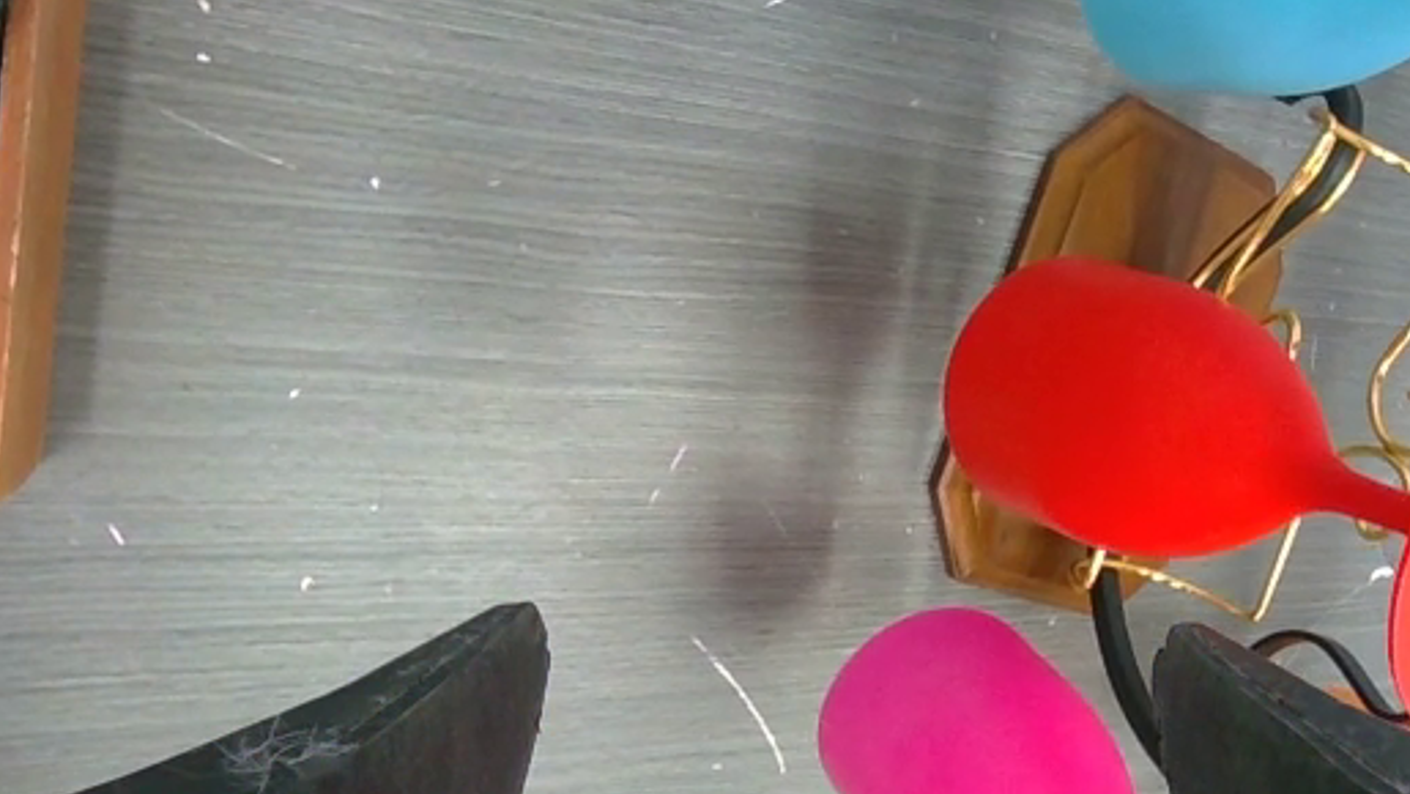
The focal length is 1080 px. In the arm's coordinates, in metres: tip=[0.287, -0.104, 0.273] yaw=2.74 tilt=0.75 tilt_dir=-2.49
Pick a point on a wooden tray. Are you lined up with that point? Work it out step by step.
Wooden tray: pixel (26, 283)
Going straight down, the gripper lands at: (544, 382)
Gap right in the image ≈ -0.139 m
Gap up in the image ≈ 0.038 m
Image right, in the arm's axes = (cos(yaw), sin(yaw)) = (cos(2.74), sin(2.74)) = (-0.920, 0.391)
Image up, in the arm's axes = (-sin(yaw), cos(yaw)) = (-0.391, -0.920)
Move = gap right * image right + gap up * image up = -0.139 * (-0.920, 0.391) + 0.038 * (-0.391, -0.920) = (0.113, -0.089) m
Goal = tip + move = (0.287, -0.104) + (0.113, -0.089) = (0.400, -0.193) m
Distance to move = sqrt(0.113^2 + (-0.089)^2) = 0.144 m
Lined up (within 0.02 m)? 0.144 >= 0.02, so no
